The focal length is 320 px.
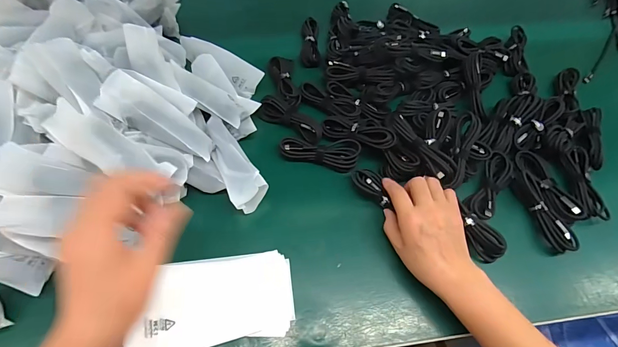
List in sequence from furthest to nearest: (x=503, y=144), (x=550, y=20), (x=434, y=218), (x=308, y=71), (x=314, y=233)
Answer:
1. (x=550, y=20)
2. (x=308, y=71)
3. (x=503, y=144)
4. (x=314, y=233)
5. (x=434, y=218)

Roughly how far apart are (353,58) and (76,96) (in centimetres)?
39.6

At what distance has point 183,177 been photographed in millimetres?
381

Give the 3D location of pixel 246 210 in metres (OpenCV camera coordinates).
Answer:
(-0.080, 0.047, 0.406)

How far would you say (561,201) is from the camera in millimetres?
437

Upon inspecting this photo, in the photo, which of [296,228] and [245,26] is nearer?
[296,228]

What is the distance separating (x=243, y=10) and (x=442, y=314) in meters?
0.72

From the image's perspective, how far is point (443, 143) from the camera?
1.487ft

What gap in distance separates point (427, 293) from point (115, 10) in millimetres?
616

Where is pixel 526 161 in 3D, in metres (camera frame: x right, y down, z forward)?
(0.319, -0.018, 0.473)

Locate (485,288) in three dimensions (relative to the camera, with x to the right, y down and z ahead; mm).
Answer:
(182, 119, 331)

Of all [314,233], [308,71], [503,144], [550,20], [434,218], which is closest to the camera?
[434,218]

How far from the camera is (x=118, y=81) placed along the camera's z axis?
1.262 feet

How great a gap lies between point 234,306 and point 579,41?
2.643 ft

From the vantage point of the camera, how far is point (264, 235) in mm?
410

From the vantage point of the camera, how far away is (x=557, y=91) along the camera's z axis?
54.1 cm

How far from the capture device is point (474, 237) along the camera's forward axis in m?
0.41

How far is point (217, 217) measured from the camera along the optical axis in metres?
0.43

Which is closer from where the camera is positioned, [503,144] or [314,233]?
[314,233]

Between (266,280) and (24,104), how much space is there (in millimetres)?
348

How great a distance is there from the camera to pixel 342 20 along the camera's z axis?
1.853ft

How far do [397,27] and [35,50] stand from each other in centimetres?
51.9
